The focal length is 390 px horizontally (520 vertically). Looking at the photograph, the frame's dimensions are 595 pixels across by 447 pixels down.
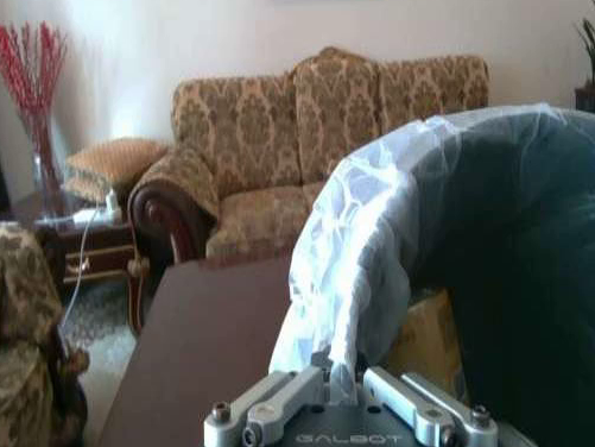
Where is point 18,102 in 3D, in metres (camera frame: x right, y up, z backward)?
(-1.581, 0.512, -2.279)

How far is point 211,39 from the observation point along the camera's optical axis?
2.553 meters

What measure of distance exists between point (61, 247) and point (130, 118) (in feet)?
4.070

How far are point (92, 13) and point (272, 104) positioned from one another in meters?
1.173

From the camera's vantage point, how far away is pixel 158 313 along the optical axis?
3.895ft

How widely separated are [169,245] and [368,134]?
1.282m

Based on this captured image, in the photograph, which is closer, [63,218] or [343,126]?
[63,218]

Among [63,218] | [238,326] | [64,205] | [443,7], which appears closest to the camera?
[238,326]

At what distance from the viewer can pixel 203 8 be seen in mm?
2507

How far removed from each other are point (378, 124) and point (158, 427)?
2.001 m

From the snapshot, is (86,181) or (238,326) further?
(86,181)

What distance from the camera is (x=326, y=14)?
260.4cm

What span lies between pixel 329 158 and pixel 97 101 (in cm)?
150.6

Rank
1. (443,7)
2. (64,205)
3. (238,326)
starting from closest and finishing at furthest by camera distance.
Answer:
1. (238,326)
2. (64,205)
3. (443,7)

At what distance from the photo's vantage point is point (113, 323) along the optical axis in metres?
2.227

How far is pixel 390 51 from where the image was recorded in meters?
2.706

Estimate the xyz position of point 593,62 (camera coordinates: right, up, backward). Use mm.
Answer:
(2144, 875, -2696)

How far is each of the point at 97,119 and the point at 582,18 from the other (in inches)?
138.11

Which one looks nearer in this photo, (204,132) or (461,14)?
(204,132)

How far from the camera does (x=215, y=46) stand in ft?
8.416

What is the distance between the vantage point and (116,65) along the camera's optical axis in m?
2.515

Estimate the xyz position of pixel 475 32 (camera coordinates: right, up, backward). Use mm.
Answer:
(1289, 1034, -2744)

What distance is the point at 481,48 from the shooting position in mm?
2771
